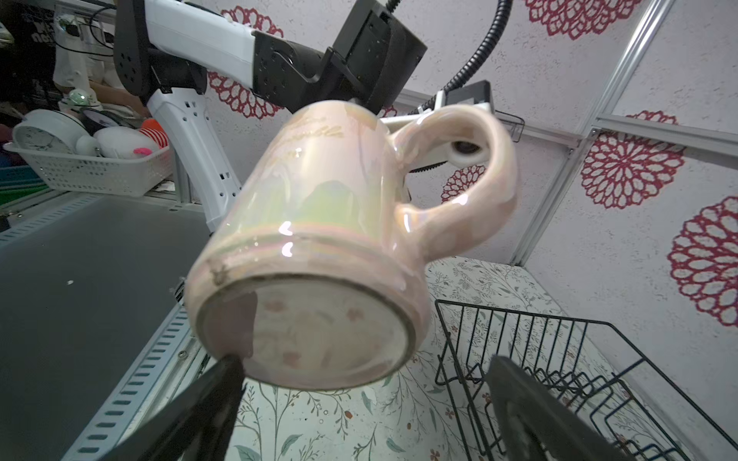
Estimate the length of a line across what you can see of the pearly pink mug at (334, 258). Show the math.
Physical size ≈ 13.7 cm
Opposite edges: (252, 377), (438, 109)
Size in the image = √((438 − 252)² + (377 − 109)²) = 326 px
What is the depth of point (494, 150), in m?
0.091
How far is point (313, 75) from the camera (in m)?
0.260
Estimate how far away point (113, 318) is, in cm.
38.8
